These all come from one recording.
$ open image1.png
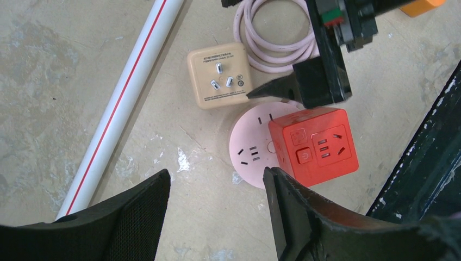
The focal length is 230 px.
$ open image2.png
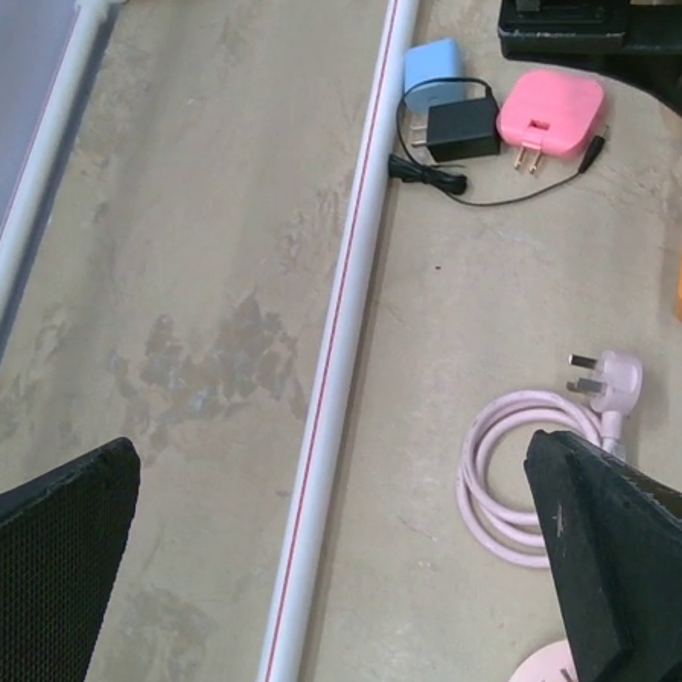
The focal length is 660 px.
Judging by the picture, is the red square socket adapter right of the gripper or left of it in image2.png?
Right.
